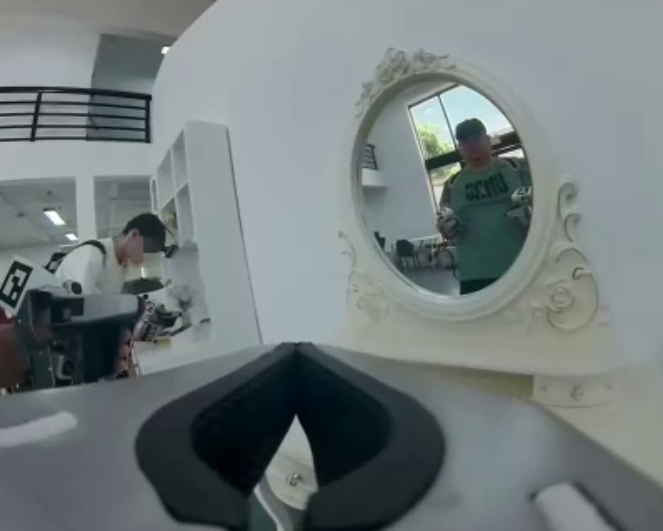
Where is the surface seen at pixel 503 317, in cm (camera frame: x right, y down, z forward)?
(39.5, 12.8, 53.9)

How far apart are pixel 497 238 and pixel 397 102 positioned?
0.449m

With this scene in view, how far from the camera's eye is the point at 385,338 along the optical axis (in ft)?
2.448

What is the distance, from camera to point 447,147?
0.574 meters

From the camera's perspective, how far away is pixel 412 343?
0.686m

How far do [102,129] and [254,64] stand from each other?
11.928ft

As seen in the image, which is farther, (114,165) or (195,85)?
(114,165)

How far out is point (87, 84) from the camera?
234.4 centimetres

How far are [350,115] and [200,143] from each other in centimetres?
92.3

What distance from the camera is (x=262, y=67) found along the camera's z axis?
934 mm

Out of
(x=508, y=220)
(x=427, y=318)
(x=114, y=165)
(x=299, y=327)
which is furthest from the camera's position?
(x=114, y=165)

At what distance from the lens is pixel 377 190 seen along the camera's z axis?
0.732m

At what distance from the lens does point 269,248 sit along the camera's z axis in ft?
3.698

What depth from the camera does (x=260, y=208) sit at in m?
1.124

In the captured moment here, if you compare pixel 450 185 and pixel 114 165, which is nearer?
pixel 450 185

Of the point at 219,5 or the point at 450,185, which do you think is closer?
the point at 450,185

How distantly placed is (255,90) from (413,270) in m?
1.085

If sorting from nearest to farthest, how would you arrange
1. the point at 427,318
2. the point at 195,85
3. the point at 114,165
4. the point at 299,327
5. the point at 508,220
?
the point at 508,220 < the point at 427,318 < the point at 299,327 < the point at 195,85 < the point at 114,165

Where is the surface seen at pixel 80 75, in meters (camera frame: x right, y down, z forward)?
(-4.214, -3.063, 2.235)

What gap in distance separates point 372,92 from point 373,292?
1.889 feet

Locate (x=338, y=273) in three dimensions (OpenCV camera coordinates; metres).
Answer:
(0.025, 0.029, 0.852)

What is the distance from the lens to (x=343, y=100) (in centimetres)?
69.5

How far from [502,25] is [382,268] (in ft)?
2.281
